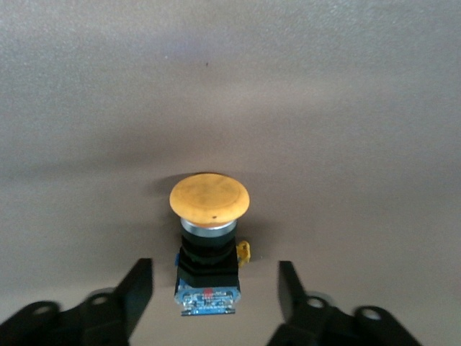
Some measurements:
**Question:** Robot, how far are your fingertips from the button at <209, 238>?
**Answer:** 4.6 centimetres

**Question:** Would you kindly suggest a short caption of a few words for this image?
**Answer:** Push-button switch between gripper fingers

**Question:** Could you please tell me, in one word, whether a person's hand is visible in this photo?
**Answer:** No

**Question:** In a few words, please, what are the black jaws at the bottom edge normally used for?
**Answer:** Gripping and holding objects

